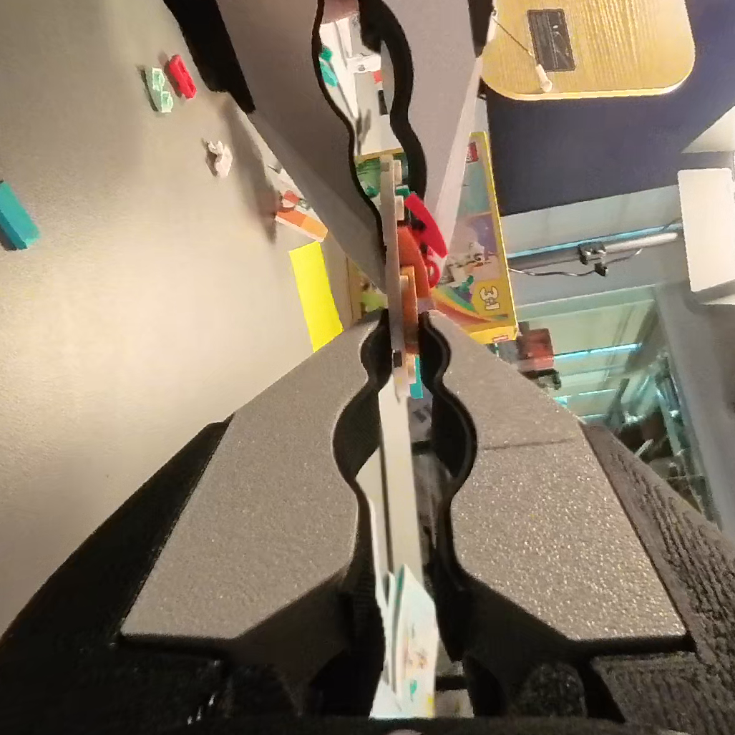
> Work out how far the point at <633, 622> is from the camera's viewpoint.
0.064 m
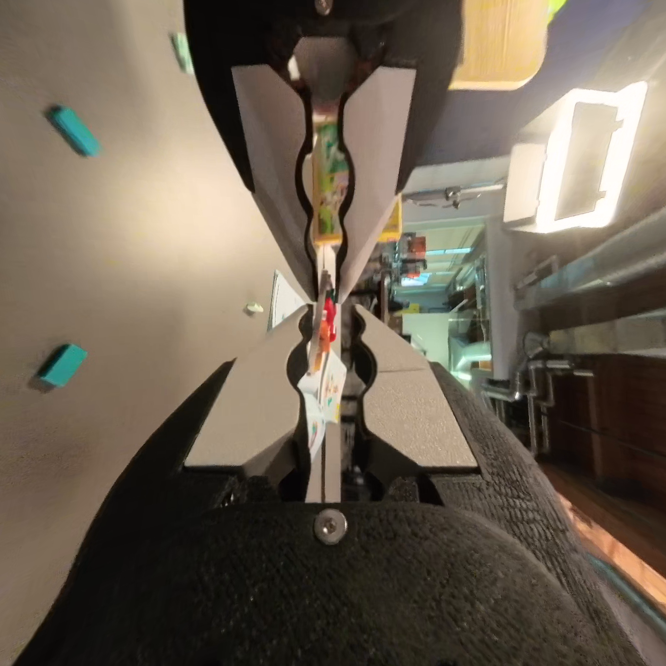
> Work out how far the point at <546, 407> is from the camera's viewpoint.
4.417 m
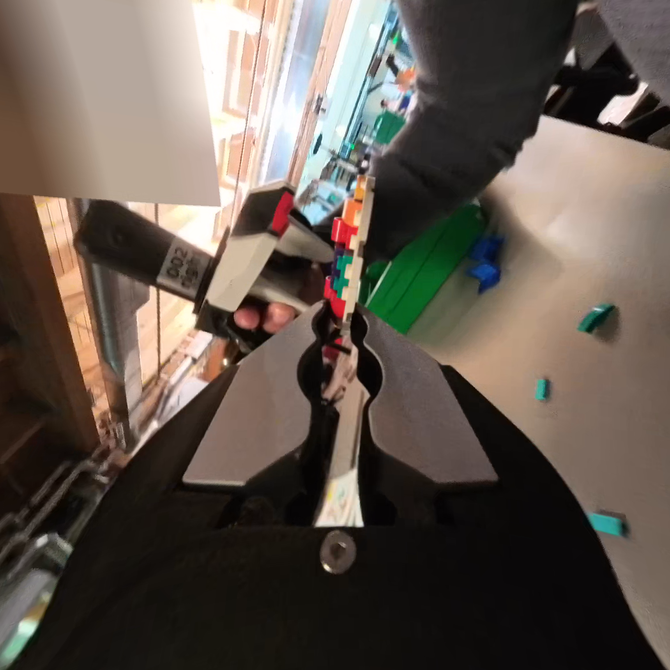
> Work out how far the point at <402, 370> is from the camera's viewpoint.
0.094 m
